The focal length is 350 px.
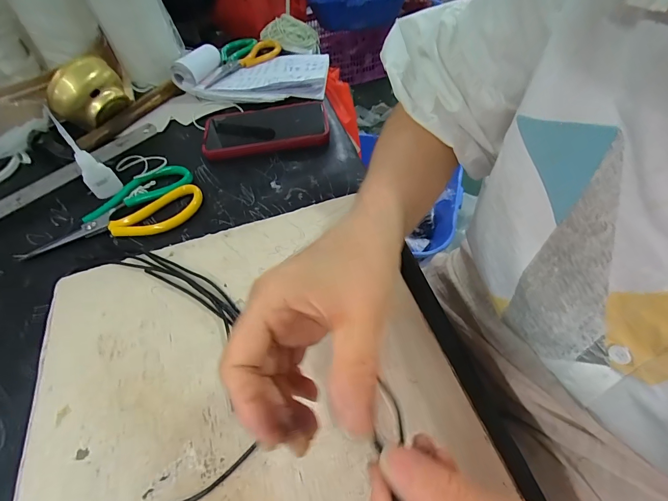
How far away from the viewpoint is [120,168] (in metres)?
0.448

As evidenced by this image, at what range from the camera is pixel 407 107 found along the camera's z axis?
286 millimetres

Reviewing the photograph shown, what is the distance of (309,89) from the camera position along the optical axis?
52.6cm

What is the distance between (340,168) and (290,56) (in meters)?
0.316

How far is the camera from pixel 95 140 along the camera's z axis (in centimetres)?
47.2

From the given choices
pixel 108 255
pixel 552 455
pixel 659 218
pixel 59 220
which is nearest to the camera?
pixel 659 218

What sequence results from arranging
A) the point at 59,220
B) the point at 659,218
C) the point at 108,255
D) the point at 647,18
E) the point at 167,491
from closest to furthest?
the point at 647,18 < the point at 659,218 < the point at 167,491 < the point at 108,255 < the point at 59,220

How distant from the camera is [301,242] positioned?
321mm

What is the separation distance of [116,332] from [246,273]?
0.375 feet

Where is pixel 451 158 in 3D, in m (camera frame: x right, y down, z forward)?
(0.099, -0.078, 0.291)

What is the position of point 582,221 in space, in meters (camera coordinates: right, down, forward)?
(0.159, -0.019, 0.222)

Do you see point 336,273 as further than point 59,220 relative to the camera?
No

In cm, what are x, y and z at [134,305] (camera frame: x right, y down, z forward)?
(-17.3, 4.7, 30.0)

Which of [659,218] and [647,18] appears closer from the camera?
[647,18]

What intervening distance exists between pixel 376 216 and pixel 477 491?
0.423 ft

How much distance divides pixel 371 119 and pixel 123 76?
1.532m

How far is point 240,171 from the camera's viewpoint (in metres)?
0.439

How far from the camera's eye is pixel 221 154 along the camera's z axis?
1.477 feet

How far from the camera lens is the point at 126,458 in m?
0.230

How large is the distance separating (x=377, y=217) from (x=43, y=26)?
0.617 metres

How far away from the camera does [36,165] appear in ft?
1.523

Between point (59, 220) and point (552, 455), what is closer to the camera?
point (552, 455)

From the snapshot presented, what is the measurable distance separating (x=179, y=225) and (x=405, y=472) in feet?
1.112
